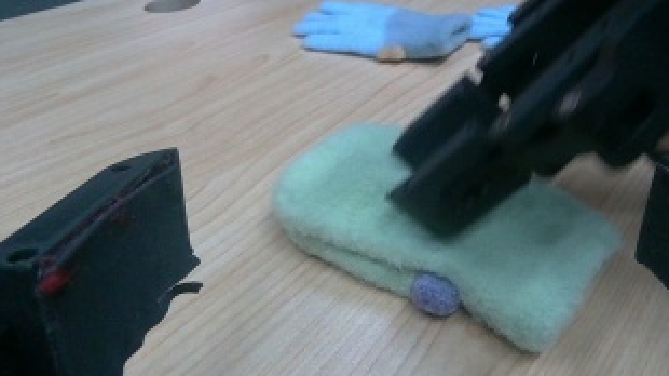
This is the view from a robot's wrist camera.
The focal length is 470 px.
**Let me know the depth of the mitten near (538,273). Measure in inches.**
5.6

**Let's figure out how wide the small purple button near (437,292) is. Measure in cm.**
1.1

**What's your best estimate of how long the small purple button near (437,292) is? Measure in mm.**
16

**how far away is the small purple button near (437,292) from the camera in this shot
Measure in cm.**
14.5

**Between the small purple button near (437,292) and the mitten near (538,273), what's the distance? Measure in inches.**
1.2

